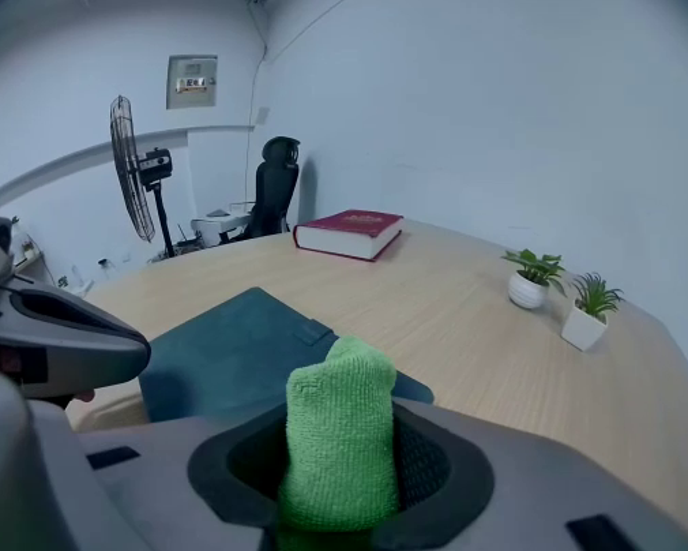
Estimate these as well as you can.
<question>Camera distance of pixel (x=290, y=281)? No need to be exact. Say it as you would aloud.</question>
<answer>Twenty-nine centimetres.</answer>
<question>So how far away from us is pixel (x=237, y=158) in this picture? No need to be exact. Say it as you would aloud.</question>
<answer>One hundred eighty-three centimetres.</answer>
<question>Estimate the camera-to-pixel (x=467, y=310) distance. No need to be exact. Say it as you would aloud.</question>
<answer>Twenty-four centimetres.</answer>
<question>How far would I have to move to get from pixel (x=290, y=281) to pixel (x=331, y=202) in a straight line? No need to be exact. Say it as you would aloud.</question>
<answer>One hundred eleven centimetres.</answer>
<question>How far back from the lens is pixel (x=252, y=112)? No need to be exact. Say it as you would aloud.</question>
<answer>One hundred seventy centimetres.</answer>
